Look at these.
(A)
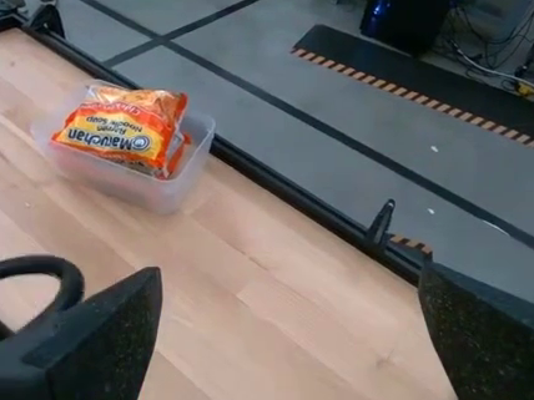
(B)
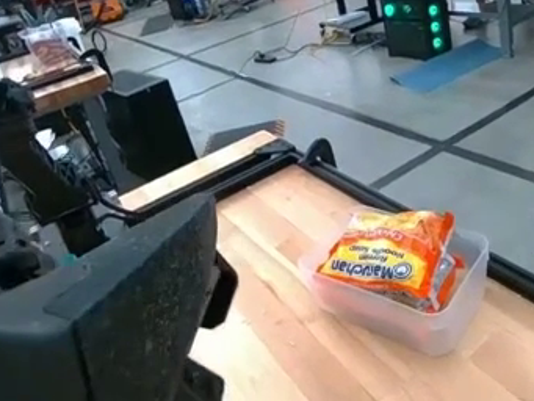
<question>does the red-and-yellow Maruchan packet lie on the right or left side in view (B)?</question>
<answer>right</answer>
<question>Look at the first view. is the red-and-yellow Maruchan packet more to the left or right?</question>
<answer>left</answer>
